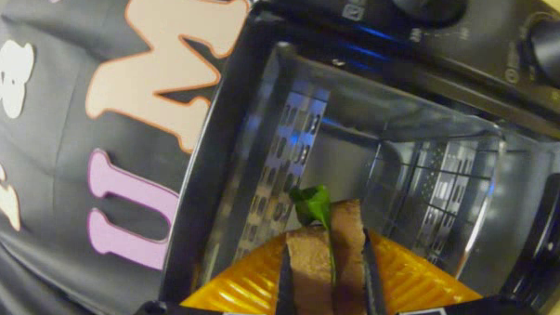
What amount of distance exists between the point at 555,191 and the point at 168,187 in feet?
2.04

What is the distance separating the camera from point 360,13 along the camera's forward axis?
9.5cm

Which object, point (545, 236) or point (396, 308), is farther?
point (545, 236)

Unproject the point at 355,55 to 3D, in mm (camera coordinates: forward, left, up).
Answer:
(109, -28, 45)

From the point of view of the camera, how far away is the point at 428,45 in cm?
9.7

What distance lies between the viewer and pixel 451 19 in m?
0.09

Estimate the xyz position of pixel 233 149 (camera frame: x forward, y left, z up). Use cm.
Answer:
(10.7, 1.7, 0.3)

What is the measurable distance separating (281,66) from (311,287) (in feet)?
0.33

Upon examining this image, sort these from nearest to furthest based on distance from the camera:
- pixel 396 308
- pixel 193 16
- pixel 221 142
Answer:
pixel 396 308, pixel 221 142, pixel 193 16

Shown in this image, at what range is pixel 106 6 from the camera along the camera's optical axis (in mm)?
589

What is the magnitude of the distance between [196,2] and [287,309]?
68.8cm

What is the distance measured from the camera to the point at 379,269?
104 mm

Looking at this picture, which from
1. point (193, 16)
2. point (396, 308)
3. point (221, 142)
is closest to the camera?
point (396, 308)

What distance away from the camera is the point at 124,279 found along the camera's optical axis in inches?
24.77

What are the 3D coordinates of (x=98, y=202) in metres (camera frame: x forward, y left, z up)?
(0.620, 0.428, -0.136)

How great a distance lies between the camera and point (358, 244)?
12.4 cm

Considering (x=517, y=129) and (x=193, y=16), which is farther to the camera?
(x=193, y=16)

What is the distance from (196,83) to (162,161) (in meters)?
0.20

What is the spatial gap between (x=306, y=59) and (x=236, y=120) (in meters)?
0.04

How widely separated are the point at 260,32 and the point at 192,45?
1.831 ft

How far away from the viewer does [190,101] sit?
59.1 cm

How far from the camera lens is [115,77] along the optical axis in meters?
0.60
